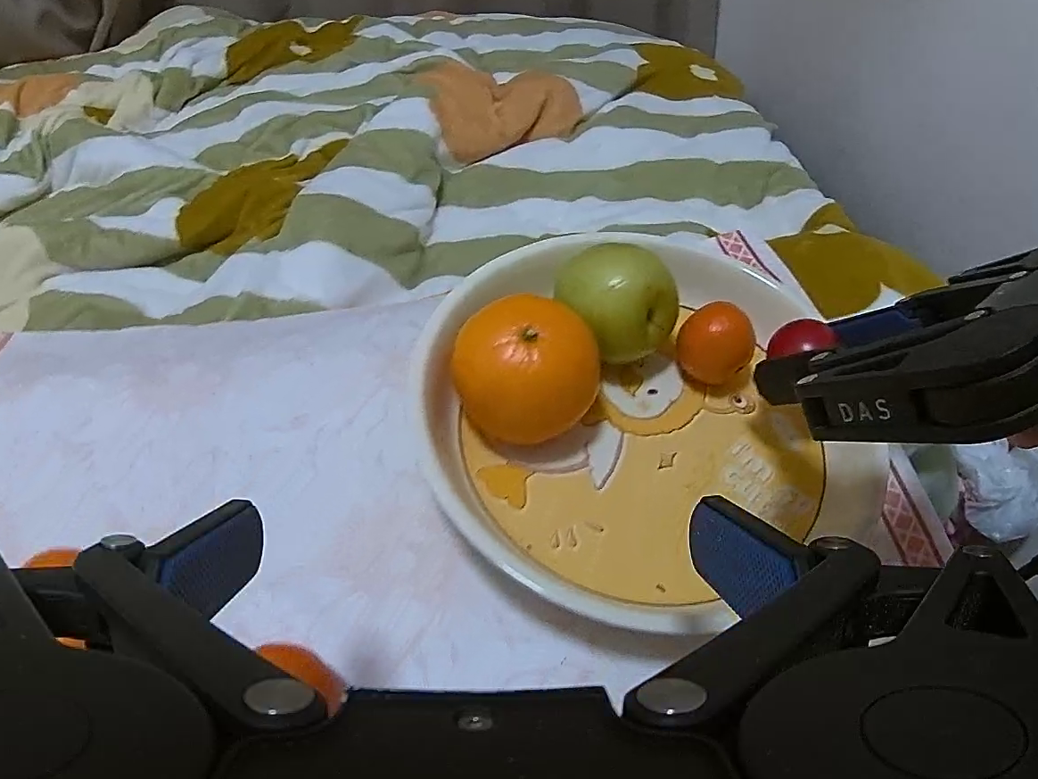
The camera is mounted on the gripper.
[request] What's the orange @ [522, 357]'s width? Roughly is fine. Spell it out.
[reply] Six centimetres.
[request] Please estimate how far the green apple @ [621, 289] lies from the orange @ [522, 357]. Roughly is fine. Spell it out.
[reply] Six centimetres.
